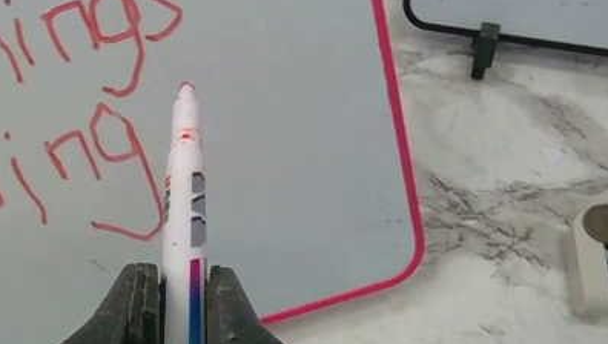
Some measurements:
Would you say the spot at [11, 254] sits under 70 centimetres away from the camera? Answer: yes
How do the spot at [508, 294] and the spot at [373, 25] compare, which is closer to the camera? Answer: spot at [373, 25]
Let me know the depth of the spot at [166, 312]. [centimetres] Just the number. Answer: 12.8
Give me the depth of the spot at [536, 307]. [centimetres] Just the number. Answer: 42.3
